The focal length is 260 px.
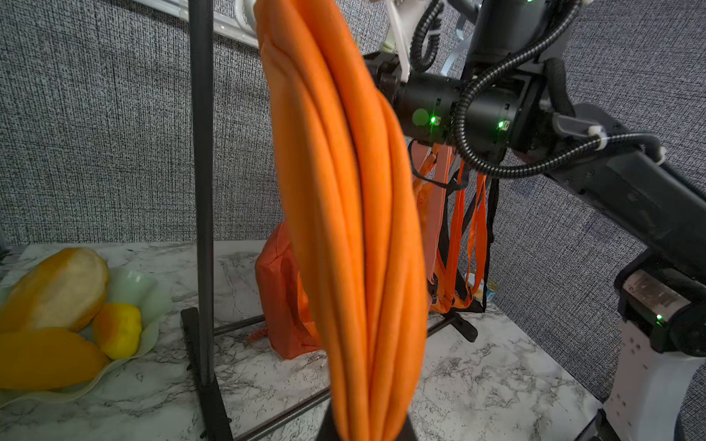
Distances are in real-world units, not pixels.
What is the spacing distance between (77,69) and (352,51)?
0.668 meters

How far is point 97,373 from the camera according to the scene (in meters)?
0.364

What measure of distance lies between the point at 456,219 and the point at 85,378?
0.639 meters

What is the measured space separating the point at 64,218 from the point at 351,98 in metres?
0.781

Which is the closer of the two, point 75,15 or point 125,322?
point 125,322

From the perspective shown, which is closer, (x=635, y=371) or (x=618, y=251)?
(x=635, y=371)

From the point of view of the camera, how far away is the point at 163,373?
0.400m

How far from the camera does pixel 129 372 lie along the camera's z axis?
0.389m

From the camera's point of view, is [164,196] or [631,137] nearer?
[631,137]

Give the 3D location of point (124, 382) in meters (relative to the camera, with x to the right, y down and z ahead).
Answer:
(-0.324, 0.216, 0.376)

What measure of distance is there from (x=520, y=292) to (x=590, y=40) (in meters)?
0.685

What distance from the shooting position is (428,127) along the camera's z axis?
235mm

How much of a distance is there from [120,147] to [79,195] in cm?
12.6

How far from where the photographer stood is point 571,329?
0.703 meters

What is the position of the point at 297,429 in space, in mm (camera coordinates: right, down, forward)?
(-81, 289, 383)

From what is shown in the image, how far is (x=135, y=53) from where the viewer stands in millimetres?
500

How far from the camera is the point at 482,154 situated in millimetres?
238

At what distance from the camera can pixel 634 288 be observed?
11.42 inches

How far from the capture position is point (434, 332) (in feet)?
2.040

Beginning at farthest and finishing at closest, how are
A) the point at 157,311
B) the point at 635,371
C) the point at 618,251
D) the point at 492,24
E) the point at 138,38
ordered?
the point at 618,251 → the point at 138,38 → the point at 157,311 → the point at 635,371 → the point at 492,24

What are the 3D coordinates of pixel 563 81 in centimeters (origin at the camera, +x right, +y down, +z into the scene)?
(16.7, -10.3, 20.1)

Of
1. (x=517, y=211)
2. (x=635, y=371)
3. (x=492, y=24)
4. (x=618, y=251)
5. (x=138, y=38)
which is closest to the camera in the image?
(x=492, y=24)

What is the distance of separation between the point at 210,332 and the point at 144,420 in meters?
0.149
